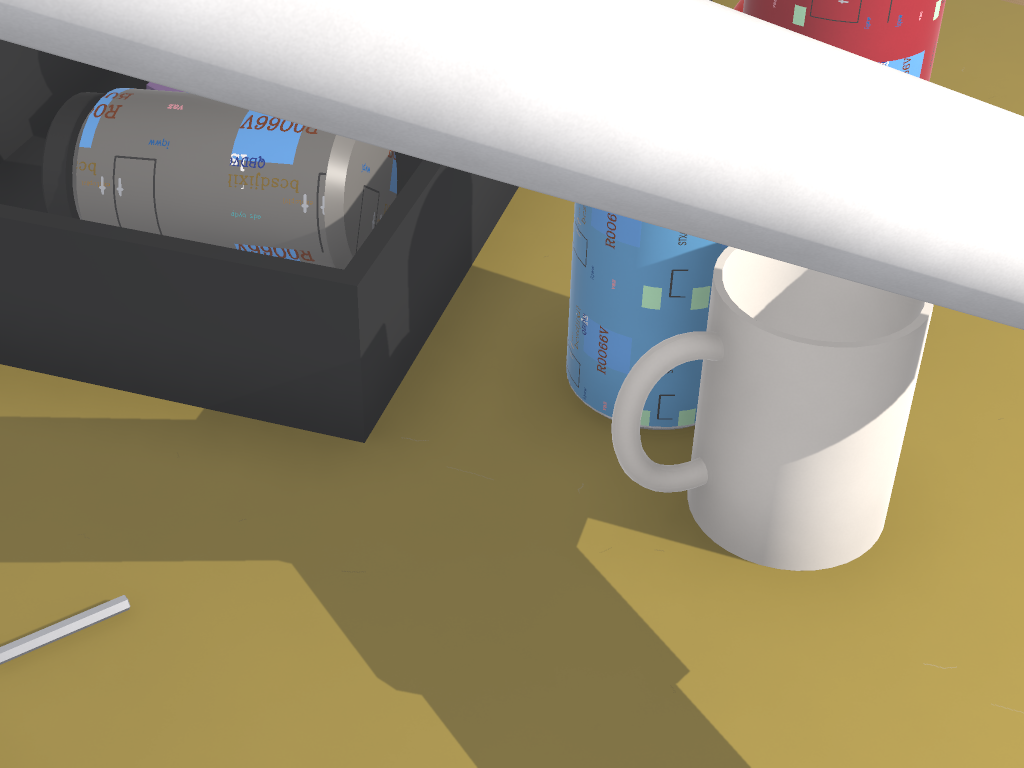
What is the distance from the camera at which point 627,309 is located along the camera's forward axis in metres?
0.59

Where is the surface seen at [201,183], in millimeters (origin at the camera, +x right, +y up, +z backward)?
(-128, 83, -643)

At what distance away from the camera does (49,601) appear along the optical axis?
1.789 ft

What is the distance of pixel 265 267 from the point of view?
22.86 inches

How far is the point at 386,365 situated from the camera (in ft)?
2.05

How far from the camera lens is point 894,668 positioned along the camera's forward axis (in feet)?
1.74

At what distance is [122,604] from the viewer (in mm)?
539

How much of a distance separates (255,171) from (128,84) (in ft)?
0.83

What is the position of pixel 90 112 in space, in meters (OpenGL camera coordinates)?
(-0.181, 0.116, -0.667)

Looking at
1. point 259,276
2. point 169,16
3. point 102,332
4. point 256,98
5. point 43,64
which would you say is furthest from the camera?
point 43,64

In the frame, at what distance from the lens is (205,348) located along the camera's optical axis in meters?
0.61

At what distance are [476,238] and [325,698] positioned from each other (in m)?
0.27

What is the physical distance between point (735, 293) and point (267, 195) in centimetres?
20.0

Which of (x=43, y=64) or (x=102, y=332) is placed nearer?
(x=102, y=332)

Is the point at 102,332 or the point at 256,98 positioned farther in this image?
the point at 102,332

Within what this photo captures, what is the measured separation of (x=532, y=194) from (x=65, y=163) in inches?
9.01

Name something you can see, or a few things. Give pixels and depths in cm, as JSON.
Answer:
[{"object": "jar", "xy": [215, 175], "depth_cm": 64.1}]

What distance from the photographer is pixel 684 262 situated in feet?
1.88
